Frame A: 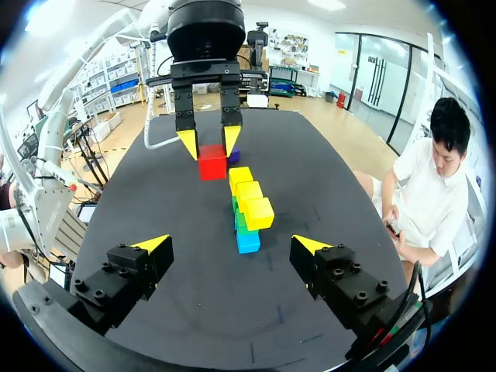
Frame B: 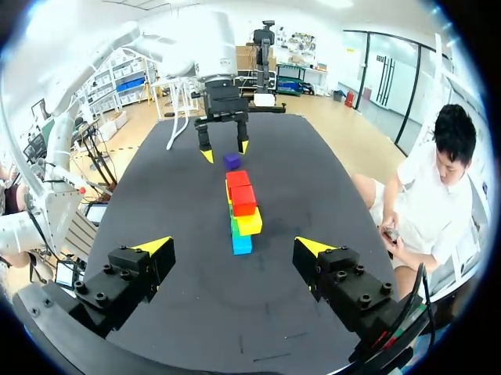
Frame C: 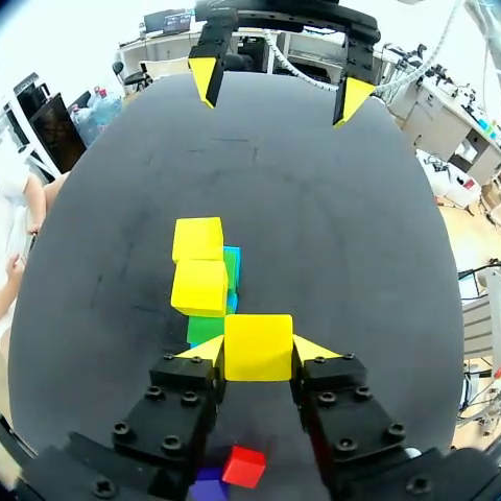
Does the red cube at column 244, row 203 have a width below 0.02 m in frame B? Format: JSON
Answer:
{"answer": false}
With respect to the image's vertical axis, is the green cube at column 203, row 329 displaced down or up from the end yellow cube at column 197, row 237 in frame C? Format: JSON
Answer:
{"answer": "down"}
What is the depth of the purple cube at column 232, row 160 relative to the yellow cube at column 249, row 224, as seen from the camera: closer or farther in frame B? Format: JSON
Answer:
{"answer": "farther"}
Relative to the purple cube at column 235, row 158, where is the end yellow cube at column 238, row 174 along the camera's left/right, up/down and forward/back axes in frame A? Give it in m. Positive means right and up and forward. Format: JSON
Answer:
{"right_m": 0.007, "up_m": -0.045, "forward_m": -0.152}
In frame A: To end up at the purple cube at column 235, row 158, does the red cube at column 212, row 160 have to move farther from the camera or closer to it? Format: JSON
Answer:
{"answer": "farther"}
